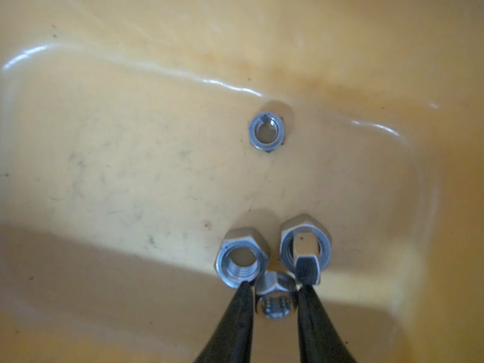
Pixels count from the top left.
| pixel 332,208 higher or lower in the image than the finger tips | higher |
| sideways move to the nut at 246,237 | 13 mm to the left |
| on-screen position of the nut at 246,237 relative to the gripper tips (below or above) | above |
